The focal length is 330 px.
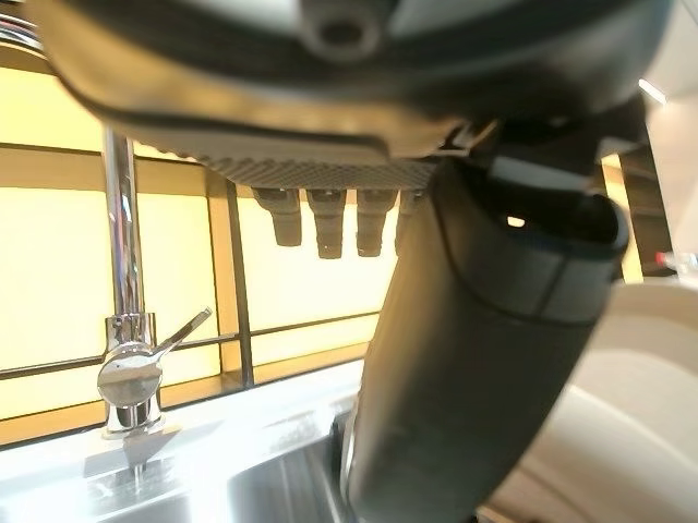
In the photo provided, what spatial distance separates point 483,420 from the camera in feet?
0.213

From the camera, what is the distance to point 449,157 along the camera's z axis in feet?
0.202

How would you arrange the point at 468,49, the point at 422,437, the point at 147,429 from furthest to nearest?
1. the point at 147,429
2. the point at 422,437
3. the point at 468,49

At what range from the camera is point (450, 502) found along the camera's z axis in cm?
8.2

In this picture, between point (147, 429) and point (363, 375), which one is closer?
point (363, 375)

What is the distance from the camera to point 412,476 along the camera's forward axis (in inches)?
3.18

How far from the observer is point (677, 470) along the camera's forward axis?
0.466 feet

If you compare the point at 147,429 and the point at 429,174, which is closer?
the point at 429,174

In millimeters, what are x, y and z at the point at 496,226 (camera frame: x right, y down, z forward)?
(21, -8, 52)

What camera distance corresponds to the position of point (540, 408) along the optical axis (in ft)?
0.203

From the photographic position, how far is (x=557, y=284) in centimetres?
5.2

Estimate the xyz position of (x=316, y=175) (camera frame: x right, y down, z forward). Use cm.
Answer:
(-1.3, -2.6, 8.7)

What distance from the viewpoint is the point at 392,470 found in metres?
0.082

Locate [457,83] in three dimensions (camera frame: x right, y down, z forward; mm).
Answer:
(13, -28, 48)

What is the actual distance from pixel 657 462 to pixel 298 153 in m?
0.193

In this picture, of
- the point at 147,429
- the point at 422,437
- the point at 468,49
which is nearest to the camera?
the point at 468,49

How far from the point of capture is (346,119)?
5.5cm

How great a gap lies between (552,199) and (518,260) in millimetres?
13

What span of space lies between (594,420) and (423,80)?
0.175 metres

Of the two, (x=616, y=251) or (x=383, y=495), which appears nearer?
(x=616, y=251)

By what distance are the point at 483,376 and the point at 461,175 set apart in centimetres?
3.6

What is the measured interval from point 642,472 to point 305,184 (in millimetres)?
183

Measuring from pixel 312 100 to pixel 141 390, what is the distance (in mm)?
312
